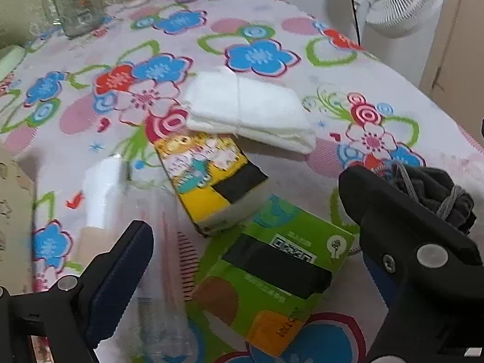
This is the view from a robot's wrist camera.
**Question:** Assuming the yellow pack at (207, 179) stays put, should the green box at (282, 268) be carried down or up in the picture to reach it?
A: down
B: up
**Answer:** B

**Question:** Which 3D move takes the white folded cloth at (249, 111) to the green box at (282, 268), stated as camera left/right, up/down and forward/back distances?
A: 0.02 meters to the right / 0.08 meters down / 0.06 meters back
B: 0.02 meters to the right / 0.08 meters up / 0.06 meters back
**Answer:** A

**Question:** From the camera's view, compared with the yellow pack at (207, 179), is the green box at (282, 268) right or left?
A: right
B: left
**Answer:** A

